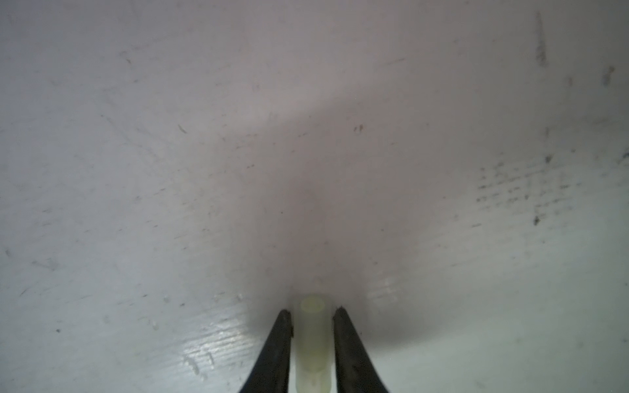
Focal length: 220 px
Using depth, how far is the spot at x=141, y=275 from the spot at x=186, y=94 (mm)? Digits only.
71

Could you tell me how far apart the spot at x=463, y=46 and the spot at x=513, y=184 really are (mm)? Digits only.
59

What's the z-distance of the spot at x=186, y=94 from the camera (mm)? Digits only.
86

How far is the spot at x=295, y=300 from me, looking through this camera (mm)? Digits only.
97

